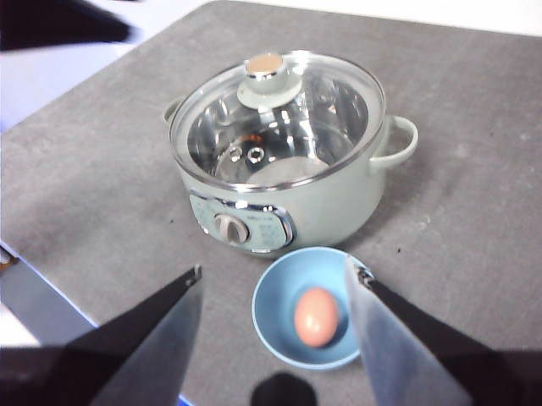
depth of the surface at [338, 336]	37.3 cm
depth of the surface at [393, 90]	63.7 cm
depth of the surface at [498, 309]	37.8 cm
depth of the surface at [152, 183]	58.4 cm
